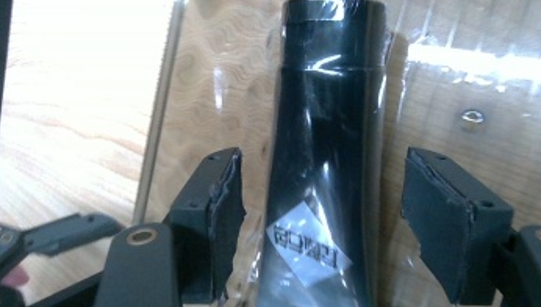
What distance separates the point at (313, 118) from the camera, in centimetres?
Looks like 11.6 centimetres.
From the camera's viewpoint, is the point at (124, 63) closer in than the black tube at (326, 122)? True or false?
false
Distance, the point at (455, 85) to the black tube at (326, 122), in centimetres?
Looks like 5.4 centimetres.
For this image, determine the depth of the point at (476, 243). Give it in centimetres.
The point at (476, 243) sits about 6.7 centimetres away.
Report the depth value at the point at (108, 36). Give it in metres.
The point at (108, 36) sits about 0.230 metres away.
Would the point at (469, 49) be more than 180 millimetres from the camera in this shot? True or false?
false
